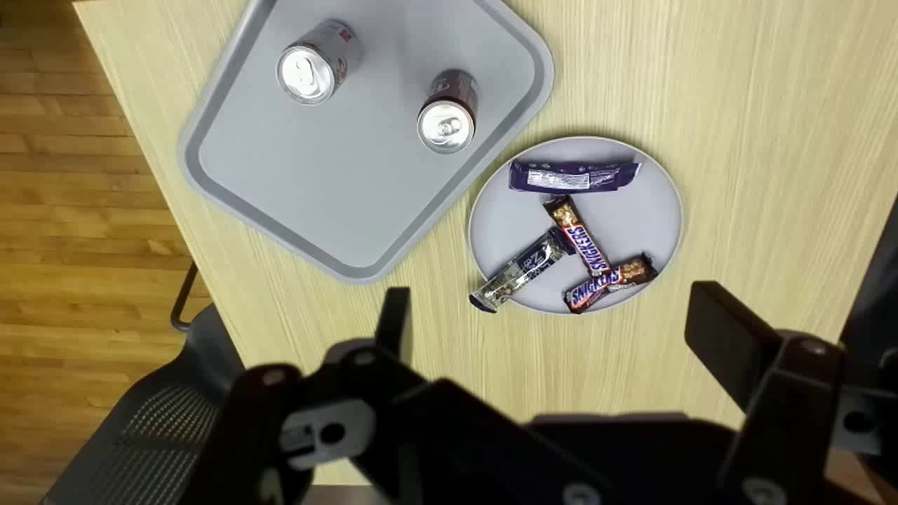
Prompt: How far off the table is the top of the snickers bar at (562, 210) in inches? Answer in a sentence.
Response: It reaches 1.3in.

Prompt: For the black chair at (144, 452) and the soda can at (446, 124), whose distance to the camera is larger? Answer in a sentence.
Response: The more distant is the black chair.

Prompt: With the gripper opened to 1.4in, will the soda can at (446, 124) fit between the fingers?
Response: no

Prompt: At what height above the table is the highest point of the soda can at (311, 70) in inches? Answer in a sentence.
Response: Its top is 4.2in up.

